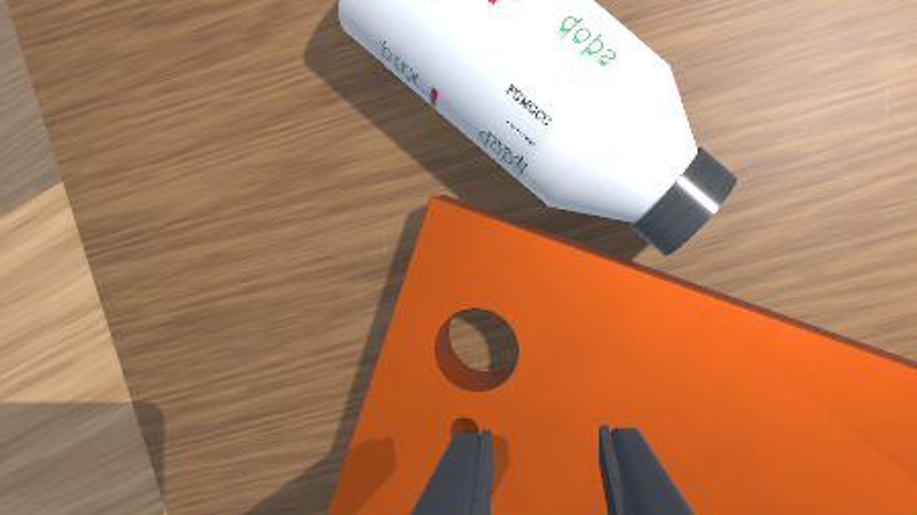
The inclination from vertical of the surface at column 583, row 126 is 82 deg.
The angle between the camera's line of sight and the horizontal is 77 deg.
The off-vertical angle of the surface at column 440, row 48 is 62 deg.
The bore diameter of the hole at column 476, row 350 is 2.6 cm.
